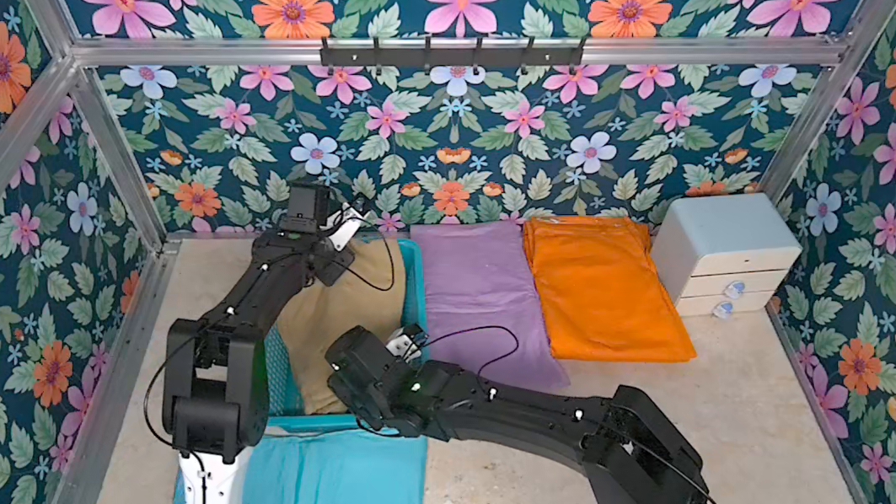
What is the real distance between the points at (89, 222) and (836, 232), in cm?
125.0
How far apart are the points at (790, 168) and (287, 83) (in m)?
0.894
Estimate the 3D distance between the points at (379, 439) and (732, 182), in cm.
81.9
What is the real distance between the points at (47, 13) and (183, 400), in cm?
65.1
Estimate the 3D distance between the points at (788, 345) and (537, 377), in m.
0.485
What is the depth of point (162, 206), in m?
1.215
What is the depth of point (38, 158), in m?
0.917
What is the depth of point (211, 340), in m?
0.636
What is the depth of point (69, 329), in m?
1.008
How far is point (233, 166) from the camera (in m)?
1.142
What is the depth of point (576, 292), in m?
1.103
